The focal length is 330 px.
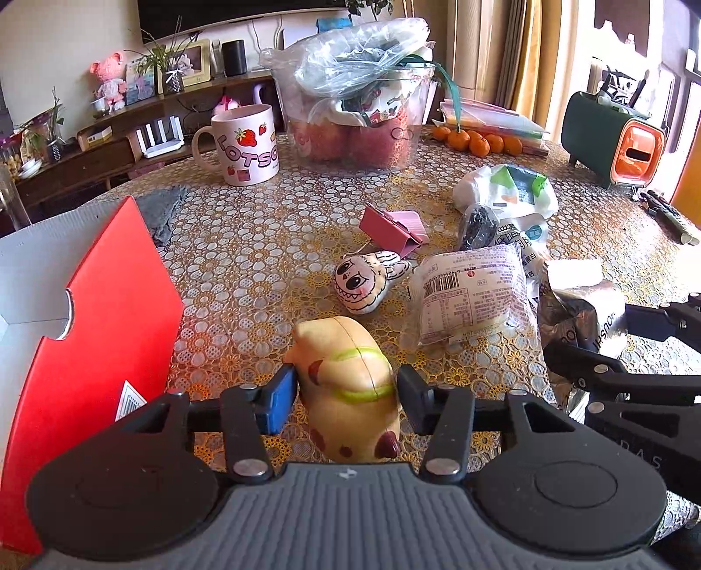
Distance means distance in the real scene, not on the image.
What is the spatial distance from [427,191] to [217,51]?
1.736 meters

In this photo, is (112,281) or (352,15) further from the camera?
(352,15)

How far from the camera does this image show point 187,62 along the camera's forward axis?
1.314 m

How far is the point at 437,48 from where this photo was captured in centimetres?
138.4

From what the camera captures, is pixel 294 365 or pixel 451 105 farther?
pixel 451 105

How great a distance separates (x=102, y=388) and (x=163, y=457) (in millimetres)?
109

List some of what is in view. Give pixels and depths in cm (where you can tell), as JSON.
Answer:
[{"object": "white-and-green pouch", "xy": [508, 189], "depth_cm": 30.0}, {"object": "red box", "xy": [105, 316], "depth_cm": 13.9}, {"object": "strawberry mug", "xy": [246, 145], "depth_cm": 35.6}, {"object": "cream squishy toy", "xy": [351, 386], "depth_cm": 12.4}, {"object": "lace-patterned tablecloth", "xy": [246, 263]}, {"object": "pink binder clip", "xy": [394, 228], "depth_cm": 26.4}]

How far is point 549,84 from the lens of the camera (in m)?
1.149

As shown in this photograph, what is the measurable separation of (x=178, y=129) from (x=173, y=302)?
171.1 centimetres

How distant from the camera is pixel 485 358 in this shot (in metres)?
0.207

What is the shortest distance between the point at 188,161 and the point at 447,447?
1.892 feet

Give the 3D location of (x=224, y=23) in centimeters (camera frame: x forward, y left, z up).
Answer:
(120.2, 64.4, 141.7)

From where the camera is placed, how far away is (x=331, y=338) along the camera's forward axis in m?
0.138

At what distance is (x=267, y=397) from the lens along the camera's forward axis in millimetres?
102

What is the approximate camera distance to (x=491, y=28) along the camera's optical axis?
1104 millimetres

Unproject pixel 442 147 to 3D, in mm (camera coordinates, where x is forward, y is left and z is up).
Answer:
(485, -157, 237)

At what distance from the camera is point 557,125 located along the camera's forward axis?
1287mm

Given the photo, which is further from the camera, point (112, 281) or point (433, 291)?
point (433, 291)
